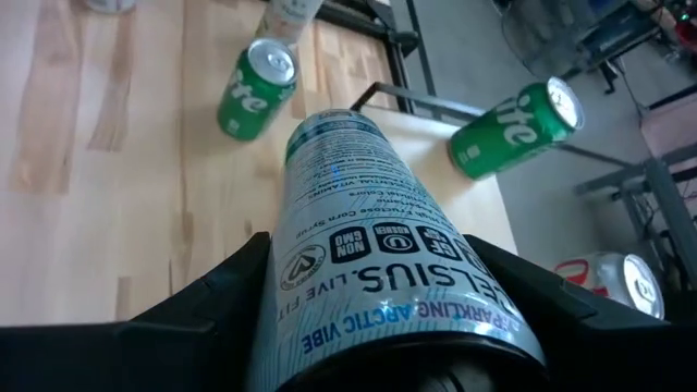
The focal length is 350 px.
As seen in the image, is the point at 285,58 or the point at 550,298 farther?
the point at 285,58

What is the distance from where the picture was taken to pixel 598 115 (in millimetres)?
3264

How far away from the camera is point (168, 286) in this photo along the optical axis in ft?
1.136

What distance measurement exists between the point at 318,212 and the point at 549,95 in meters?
0.314

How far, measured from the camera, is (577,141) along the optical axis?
9.334 feet

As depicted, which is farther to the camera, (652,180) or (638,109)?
(638,109)

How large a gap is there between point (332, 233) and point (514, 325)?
0.125ft

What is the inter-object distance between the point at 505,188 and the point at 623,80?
9.625 ft

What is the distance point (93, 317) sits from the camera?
1.011 ft

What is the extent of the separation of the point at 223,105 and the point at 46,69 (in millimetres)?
175

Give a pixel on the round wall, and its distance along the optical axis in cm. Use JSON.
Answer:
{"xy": [326, 271], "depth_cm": 6.7}

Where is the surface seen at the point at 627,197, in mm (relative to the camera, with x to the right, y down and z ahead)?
(2069, 41, 2569)

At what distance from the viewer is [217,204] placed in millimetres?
400

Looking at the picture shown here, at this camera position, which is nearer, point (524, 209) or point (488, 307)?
point (488, 307)

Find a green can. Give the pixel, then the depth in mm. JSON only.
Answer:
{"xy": [256, 88], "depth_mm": 353}

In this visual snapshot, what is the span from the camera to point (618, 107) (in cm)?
362.7

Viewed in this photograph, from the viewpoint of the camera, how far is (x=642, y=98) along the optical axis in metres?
3.890

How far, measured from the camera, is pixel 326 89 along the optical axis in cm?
54.8

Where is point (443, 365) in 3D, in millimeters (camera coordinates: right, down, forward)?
(15, 27, 56)
